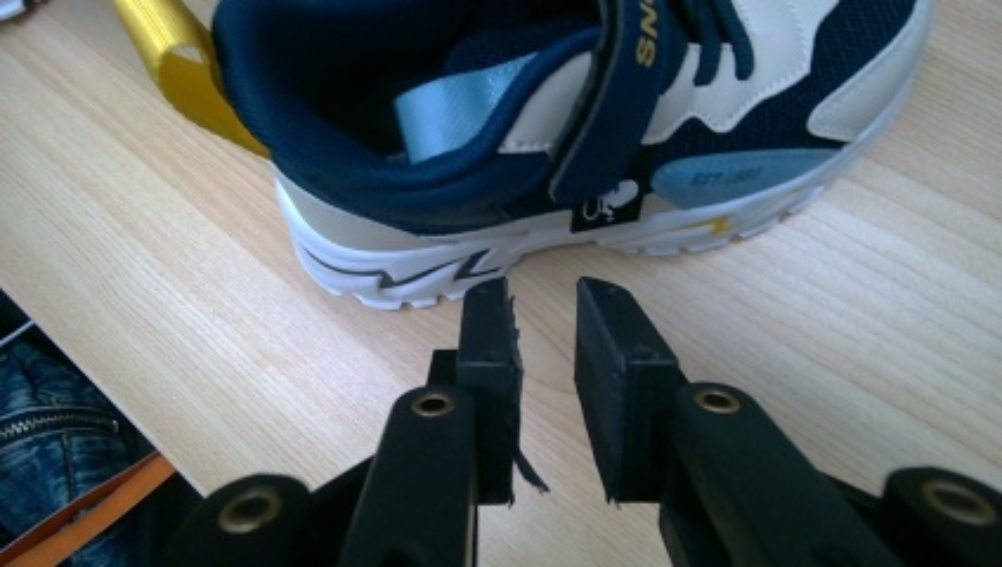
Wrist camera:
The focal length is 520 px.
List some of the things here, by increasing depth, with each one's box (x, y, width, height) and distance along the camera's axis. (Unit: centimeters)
yellow plastic object: [116, 0, 153, 158]; 10.0 cm
navy and white sneaker: [213, 0, 718, 309]; 14.3 cm
blue denim jeans: [0, 338, 149, 229]; 20.7 cm

